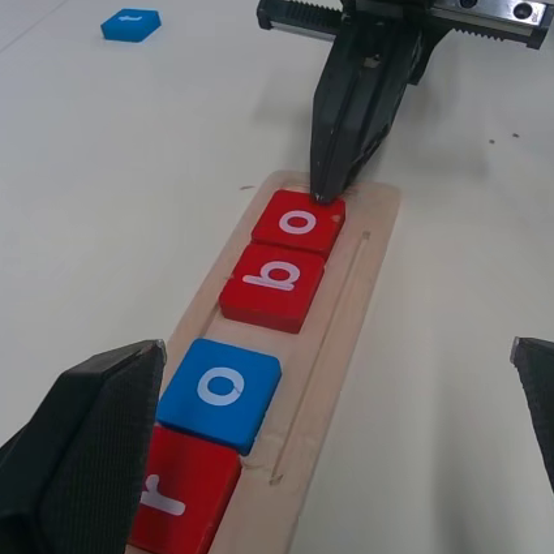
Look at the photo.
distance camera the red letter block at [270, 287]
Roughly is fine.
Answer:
0.18 m
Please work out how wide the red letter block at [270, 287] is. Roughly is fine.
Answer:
0.03 m
